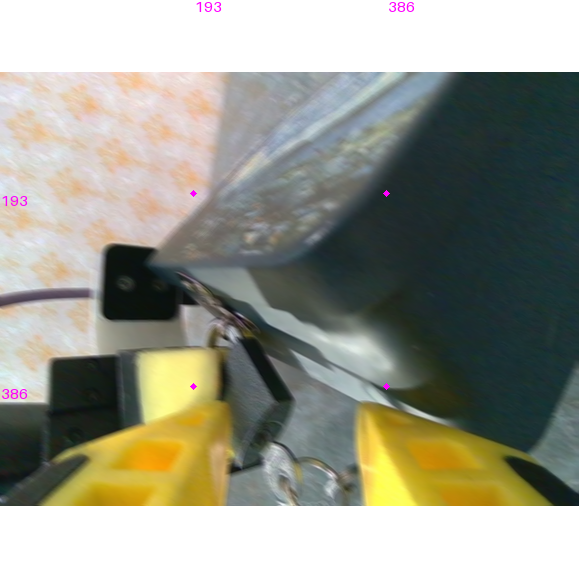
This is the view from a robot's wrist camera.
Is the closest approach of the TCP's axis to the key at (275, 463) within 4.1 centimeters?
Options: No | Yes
Yes

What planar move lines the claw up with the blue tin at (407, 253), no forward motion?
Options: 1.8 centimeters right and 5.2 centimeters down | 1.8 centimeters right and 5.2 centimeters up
1.8 centimeters right and 5.2 centimeters up

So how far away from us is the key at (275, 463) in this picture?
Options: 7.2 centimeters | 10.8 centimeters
10.8 centimeters

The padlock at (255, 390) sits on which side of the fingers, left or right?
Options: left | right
left

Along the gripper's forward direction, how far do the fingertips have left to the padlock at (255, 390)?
1.6 centimeters

